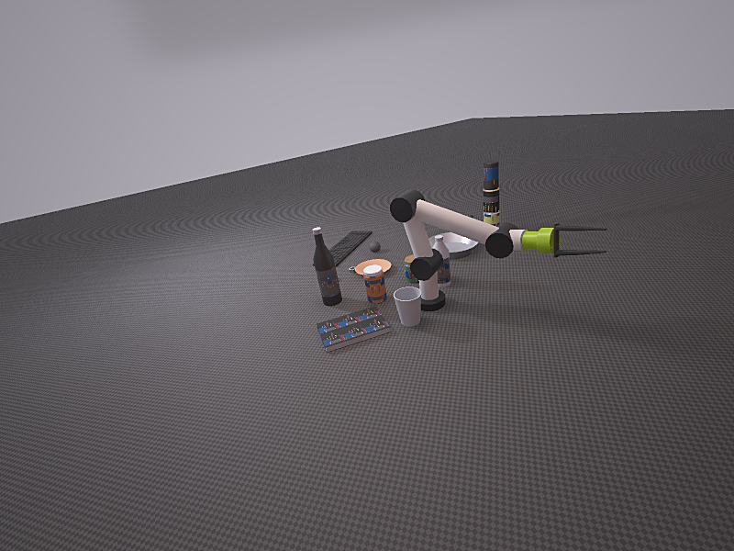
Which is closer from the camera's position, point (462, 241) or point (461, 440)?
point (461, 440)

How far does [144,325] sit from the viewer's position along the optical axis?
1494 millimetres

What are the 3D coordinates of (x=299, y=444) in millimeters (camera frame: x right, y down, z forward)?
(-157, 393, 854)

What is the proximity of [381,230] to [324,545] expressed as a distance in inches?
63.37

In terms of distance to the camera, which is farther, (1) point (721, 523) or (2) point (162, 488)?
(2) point (162, 488)

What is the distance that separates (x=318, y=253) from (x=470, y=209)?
3.919ft

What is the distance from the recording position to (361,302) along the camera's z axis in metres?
1.39

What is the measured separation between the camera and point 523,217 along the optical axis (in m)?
1.93

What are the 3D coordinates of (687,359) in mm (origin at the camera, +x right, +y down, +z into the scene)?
(791, 207, 902)

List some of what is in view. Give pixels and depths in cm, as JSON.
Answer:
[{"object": "book", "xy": [352, 329], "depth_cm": 120.4}, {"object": "cup", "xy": [408, 307], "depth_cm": 116.0}, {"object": "keyboard", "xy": [348, 245], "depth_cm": 190.2}, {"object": "can", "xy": [491, 200], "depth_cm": 170.3}]

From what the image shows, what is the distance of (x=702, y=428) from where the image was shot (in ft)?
2.42

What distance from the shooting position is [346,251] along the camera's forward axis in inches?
72.31

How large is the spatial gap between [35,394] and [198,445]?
72.5 cm

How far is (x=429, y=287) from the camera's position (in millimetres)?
1246

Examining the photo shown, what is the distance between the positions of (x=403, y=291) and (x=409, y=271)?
0.23 m

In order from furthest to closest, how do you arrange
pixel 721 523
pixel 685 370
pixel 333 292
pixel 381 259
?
pixel 381 259
pixel 333 292
pixel 685 370
pixel 721 523

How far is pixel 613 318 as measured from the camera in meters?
1.09

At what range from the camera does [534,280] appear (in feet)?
4.41
